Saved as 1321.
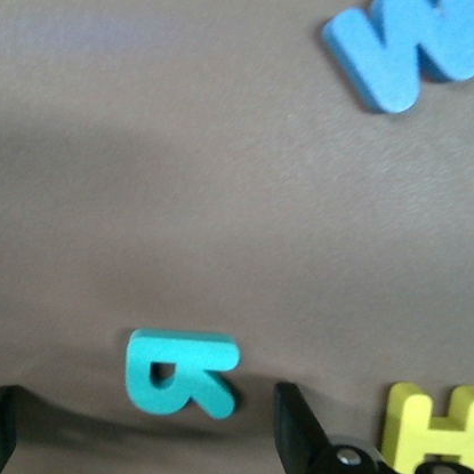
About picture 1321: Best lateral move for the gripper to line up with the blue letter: right.
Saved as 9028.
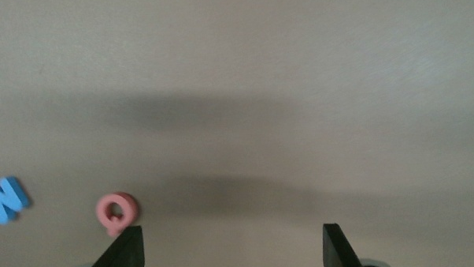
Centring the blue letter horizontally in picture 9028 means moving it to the right.
